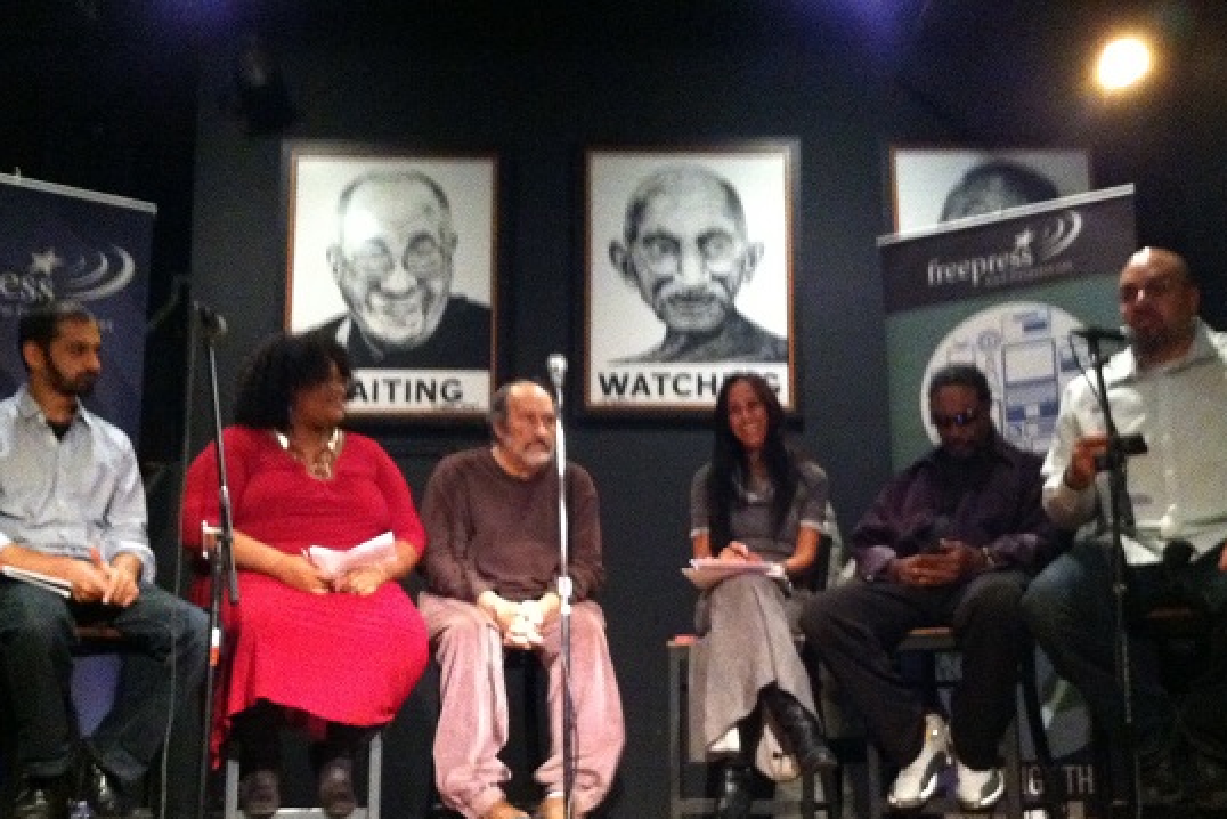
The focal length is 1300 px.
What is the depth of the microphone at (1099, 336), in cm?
284.6
